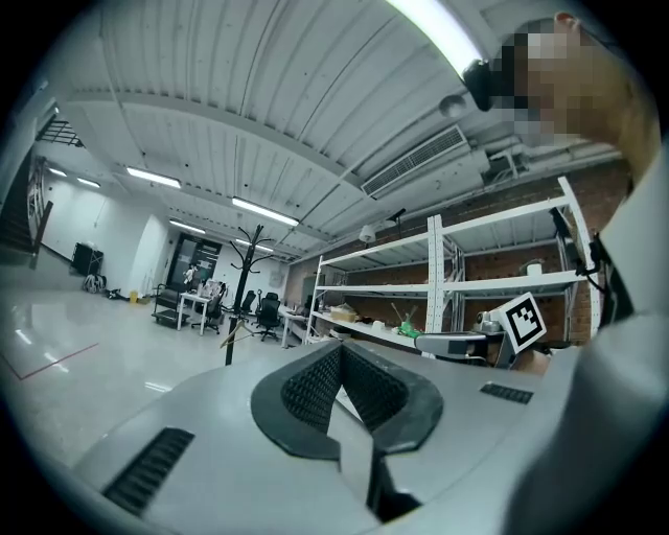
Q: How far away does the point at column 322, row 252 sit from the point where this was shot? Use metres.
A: 4.35 m
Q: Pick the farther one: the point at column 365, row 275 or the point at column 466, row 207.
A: The point at column 365, row 275
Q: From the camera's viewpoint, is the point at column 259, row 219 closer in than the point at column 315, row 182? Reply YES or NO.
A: NO
